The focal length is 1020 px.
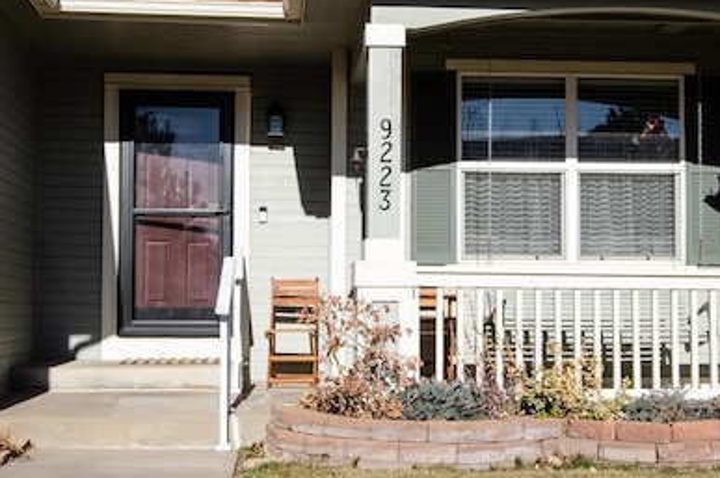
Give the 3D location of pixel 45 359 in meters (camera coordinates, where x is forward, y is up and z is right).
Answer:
(8.13, -0.95, -2.46)

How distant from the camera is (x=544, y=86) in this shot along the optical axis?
793cm

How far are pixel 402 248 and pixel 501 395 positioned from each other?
42.4 inches

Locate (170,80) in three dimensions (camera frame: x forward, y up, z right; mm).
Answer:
(8255, 1265, -1515)

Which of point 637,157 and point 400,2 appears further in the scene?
point 637,157

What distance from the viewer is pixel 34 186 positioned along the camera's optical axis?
818cm

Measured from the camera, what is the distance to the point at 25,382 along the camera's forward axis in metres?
7.57

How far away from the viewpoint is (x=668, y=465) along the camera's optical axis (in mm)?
5503

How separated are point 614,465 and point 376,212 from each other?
2.00m

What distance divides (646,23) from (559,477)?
3.59 meters

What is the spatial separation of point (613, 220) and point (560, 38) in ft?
4.84

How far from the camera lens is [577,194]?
783 centimetres

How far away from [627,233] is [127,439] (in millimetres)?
4063

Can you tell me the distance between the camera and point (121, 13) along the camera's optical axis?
7.19 m

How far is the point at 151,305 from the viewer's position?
825 cm

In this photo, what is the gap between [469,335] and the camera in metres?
7.46

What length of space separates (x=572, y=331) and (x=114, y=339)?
3.57 metres

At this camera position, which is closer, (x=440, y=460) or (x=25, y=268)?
(x=440, y=460)

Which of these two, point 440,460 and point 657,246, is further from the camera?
point 657,246

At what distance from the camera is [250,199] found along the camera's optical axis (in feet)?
27.1

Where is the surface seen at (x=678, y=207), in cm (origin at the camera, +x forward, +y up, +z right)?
(789, 25, 248)
